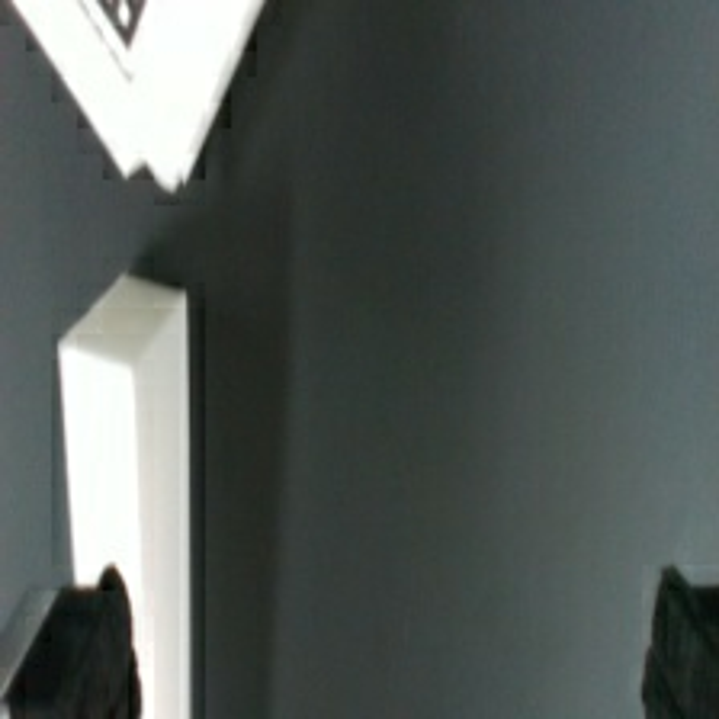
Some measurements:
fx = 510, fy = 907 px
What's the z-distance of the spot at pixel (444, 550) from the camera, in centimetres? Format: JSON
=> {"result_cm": 16.4}
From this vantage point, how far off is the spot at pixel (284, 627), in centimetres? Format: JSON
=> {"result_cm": 17.9}
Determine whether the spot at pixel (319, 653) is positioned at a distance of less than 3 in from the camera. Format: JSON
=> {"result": false}
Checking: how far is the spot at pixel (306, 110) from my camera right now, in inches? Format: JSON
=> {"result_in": 5.5}
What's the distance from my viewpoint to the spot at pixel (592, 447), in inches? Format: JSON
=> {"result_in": 5.9}
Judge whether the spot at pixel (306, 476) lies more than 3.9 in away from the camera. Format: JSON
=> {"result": true}
